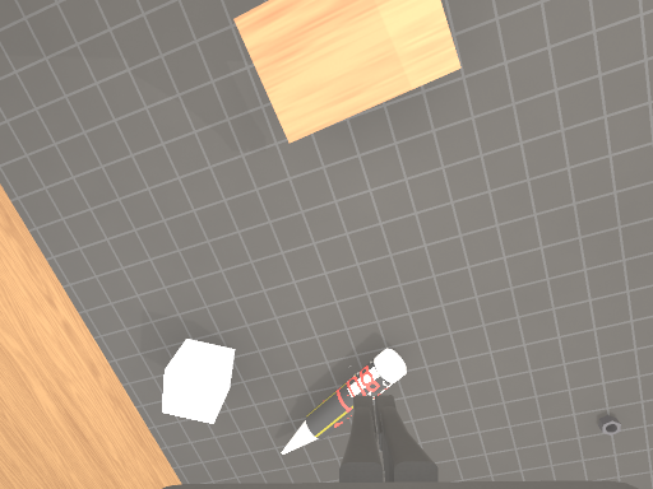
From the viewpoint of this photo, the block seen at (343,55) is 5 inches away.
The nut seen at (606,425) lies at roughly 10 inches from the camera.
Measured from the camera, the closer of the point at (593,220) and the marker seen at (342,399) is the point at (593,220).
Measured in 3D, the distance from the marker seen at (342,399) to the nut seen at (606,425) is 6 inches.
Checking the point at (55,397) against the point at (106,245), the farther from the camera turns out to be the point at (55,397).
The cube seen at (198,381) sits 9 inches from the camera.
